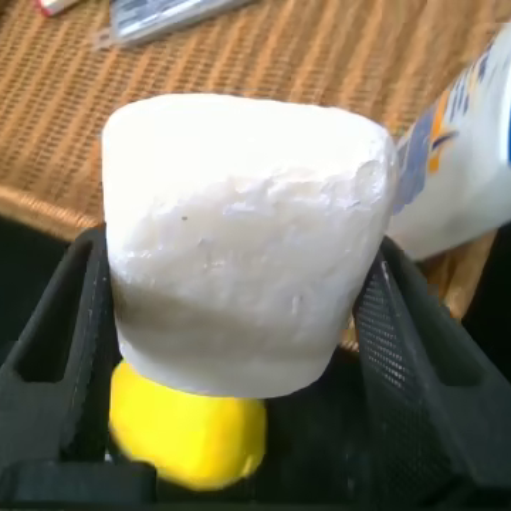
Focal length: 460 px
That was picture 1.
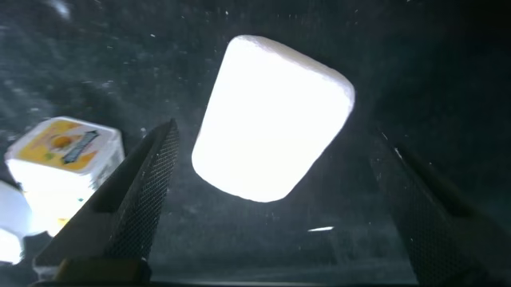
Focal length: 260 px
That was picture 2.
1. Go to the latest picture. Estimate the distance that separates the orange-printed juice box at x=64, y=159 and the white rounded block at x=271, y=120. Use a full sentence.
The real-world distance between the orange-printed juice box at x=64, y=159 and the white rounded block at x=271, y=120 is approximately 11.1 cm.
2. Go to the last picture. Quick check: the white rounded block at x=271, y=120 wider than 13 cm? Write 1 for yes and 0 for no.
0
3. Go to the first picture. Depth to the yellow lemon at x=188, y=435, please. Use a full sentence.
The yellow lemon at x=188, y=435 is at a depth of 20.0 cm.
